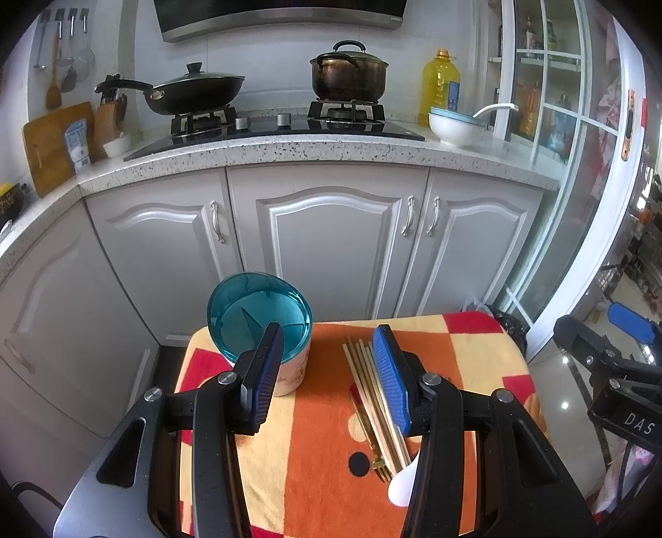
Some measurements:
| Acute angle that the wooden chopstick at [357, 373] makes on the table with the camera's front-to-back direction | 16 deg |
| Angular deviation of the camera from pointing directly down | 51 deg |
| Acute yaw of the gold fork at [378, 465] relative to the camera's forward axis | 17 deg |
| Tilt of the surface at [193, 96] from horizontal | 54 deg |
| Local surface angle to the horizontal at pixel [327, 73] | 71 deg |
